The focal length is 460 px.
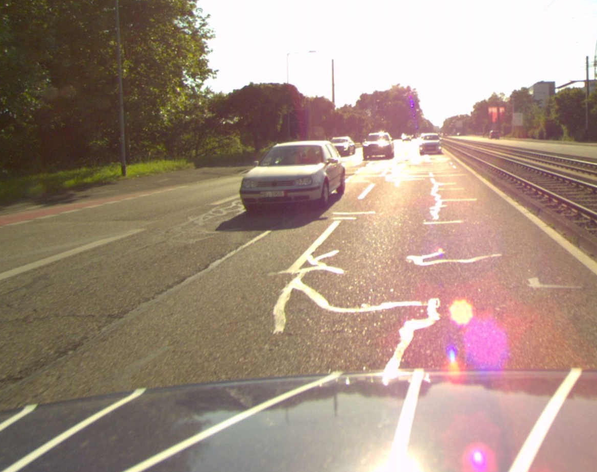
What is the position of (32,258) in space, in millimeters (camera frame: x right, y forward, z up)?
(-3803, 8482, -197)

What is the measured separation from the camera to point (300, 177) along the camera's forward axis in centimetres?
981

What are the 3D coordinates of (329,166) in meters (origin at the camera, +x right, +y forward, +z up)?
(0.74, 10.60, 1.54)

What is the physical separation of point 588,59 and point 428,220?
59519mm

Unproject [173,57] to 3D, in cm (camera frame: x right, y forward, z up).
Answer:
(-611, 2452, 904)

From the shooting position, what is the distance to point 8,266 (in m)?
7.95

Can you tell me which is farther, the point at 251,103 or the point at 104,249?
the point at 251,103

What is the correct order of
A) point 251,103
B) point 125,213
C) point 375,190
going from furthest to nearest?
point 251,103 > point 375,190 > point 125,213

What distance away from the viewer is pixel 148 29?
21961 mm

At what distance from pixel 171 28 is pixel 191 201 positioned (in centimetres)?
1290

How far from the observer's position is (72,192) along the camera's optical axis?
56.4 feet

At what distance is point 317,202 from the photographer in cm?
973

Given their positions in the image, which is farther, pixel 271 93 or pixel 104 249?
pixel 271 93

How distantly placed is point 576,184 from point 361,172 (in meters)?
9.37

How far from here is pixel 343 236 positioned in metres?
7.82

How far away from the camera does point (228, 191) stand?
16047 mm

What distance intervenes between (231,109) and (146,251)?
2875 centimetres

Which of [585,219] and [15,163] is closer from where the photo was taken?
[585,219]

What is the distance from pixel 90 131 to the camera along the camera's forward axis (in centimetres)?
2683

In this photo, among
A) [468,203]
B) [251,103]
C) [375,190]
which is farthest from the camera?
[251,103]

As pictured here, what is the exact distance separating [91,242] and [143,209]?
13.6 feet

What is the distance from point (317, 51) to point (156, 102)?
18224 mm

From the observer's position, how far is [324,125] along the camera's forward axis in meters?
55.8
